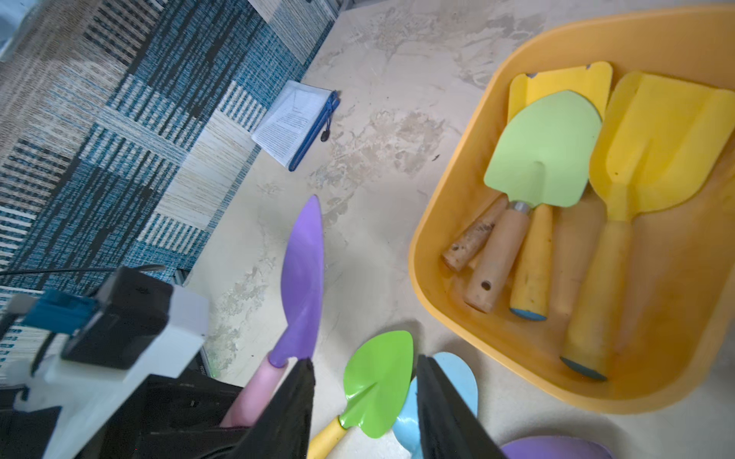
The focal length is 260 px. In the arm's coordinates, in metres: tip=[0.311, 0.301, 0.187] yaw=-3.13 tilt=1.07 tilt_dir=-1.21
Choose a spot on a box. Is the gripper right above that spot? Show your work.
Box: pixel (574, 284)
Spot straight below the gripper: (466, 378)
Gap right in the image: about 0.091 m
Gap up in the image: about 0.061 m
Image right, in the arm's axes = (cos(yaw), sin(yaw)) = (cos(-3.13), sin(-3.13)) = (-1.000, -0.012)
Image up, in the arm's axes = (-sin(yaw), cos(yaw)) = (0.012, -1.000)
Move = gap right * image right + gap up * image up = 0.091 * (-1.000, -0.012) + 0.061 * (0.012, -1.000) = (-0.090, -0.062) m
Goal = tip + move = (0.311, 0.301) + (-0.090, -0.062) = (0.221, 0.239) m
Length of the move = sqrt((-0.090)^2 + (-0.062)^2) = 0.109 m
Lined up (within 0.02 m)? 0.109 >= 0.02, so no
